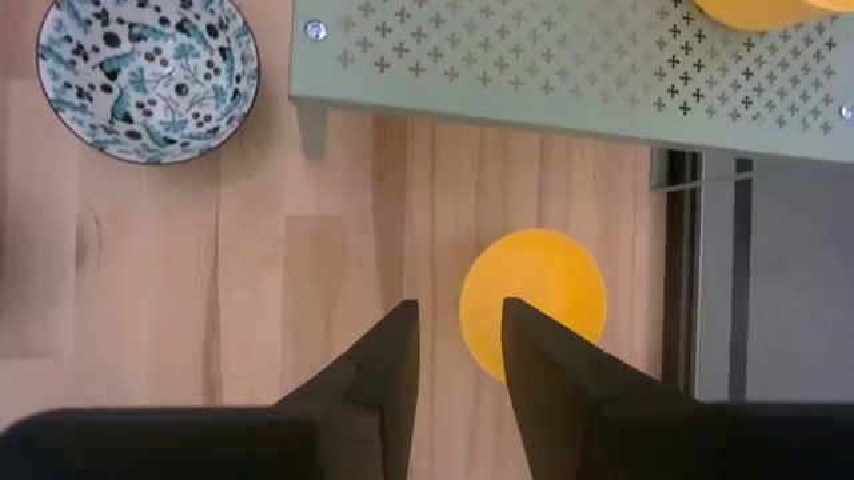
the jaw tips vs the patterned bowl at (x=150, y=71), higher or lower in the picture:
lower
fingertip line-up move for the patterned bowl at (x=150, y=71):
200 millimeters to the left; 62 millimeters up
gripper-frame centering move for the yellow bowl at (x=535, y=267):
84 millimeters to the right; 94 millimeters down
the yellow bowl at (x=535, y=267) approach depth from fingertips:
243 millimeters
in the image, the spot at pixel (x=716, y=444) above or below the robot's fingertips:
below
